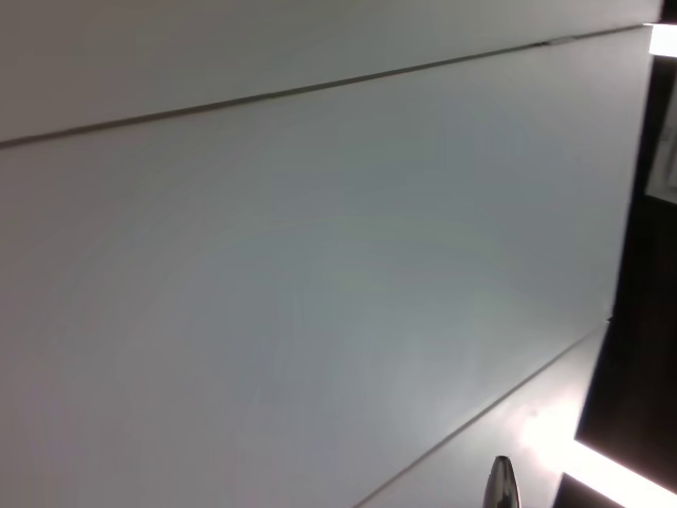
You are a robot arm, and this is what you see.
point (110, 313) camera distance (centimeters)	36.5
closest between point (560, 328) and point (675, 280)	point (560, 328)
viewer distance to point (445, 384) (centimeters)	65.2
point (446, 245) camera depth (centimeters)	56.7
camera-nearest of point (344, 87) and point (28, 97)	point (28, 97)
